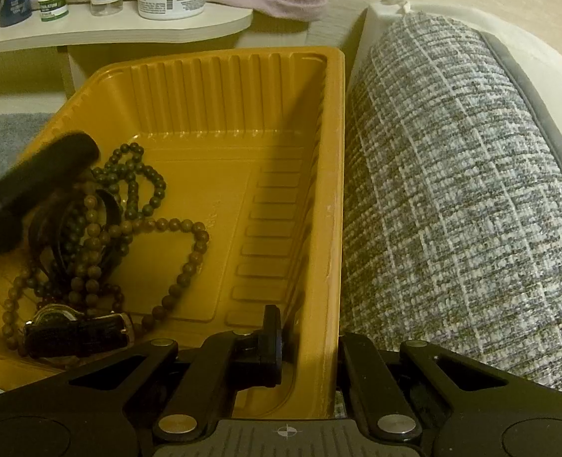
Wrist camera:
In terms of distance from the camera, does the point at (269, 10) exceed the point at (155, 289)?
yes

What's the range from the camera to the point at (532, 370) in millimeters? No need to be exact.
~114 mm

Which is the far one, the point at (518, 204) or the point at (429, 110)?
the point at (429, 110)

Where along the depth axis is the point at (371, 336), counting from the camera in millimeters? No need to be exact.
~177 mm

